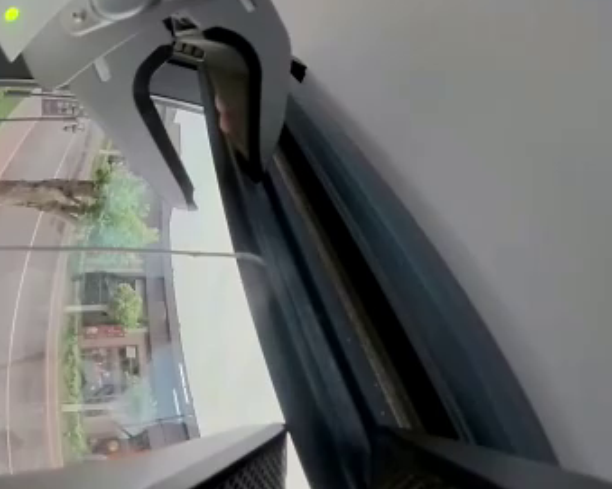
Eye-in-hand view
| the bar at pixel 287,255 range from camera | 0.127 meters. |
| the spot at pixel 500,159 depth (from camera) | 0.194 meters. |
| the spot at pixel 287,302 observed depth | 0.112 meters. |
